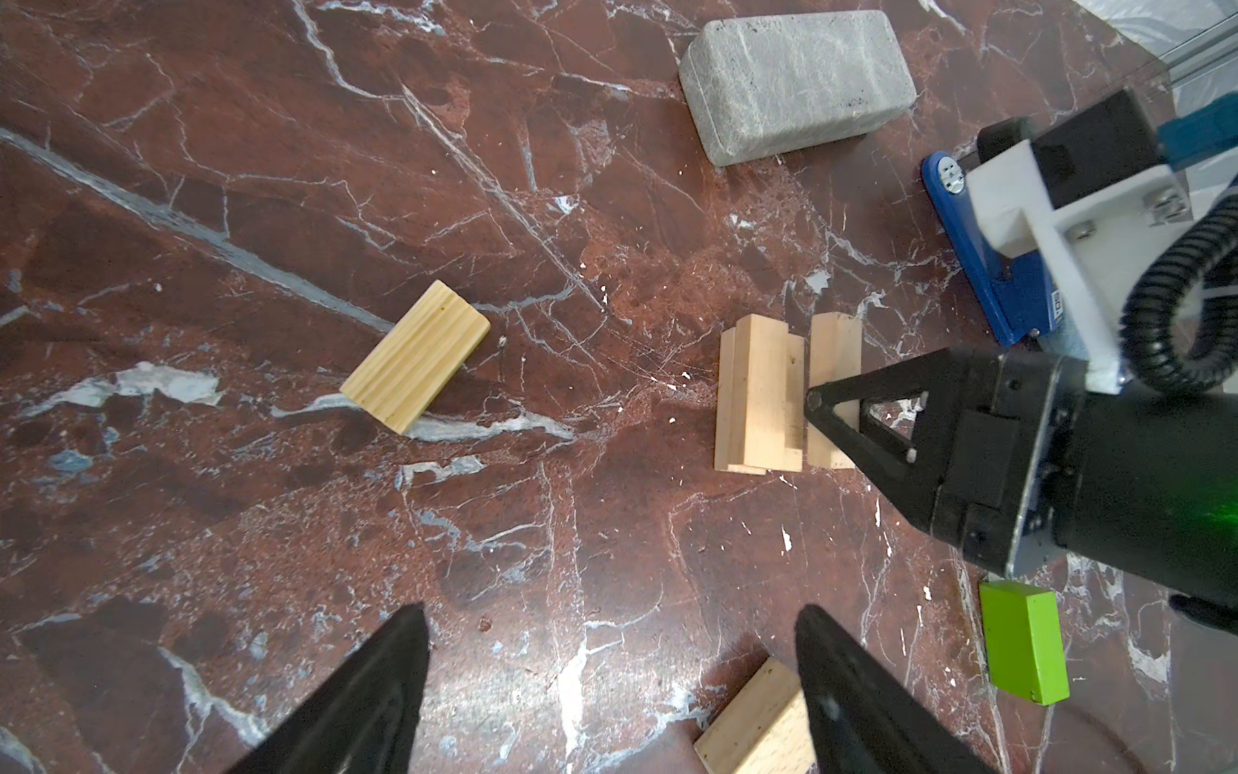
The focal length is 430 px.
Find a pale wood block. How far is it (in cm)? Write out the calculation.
Position in the image: (402, 375)
Edges: (370, 413), (463, 300)
Span in the image = sqrt((463 - 370)^2 + (413 - 300)^2) = 146 px
True span ≈ 6.0 cm
Depth = focal length * true span / span in the image = 430 * 6.0 / 146 = 17.7 cm
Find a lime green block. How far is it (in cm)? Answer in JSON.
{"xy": [1016, 605], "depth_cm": 28.1}
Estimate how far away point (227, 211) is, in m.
0.183
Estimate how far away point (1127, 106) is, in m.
0.137
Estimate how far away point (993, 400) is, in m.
0.137
